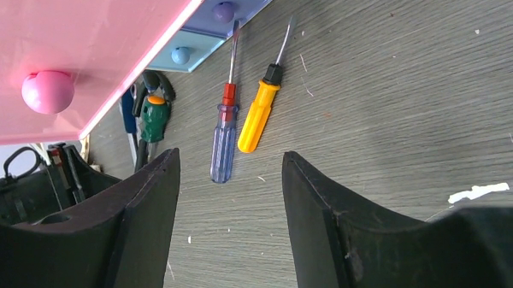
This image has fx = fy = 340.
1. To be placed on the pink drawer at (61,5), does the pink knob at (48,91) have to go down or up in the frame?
Up.
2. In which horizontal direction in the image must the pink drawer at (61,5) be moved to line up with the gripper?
Right.
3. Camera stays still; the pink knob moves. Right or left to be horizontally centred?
Right.
